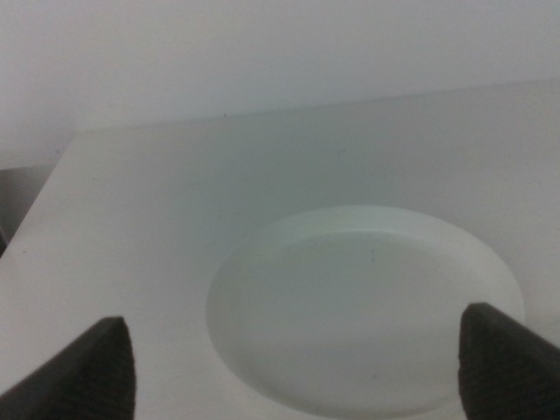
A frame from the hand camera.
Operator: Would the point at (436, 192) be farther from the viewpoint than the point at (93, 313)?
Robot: yes
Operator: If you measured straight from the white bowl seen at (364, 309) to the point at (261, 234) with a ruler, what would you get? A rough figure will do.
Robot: about 10cm
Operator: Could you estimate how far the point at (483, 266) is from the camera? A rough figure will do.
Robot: about 35cm
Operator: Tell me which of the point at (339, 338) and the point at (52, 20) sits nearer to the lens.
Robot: the point at (339, 338)
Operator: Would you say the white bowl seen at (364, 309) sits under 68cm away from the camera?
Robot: yes
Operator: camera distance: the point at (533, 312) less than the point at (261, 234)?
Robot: yes
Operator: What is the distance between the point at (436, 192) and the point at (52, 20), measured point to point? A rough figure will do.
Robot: about 42cm
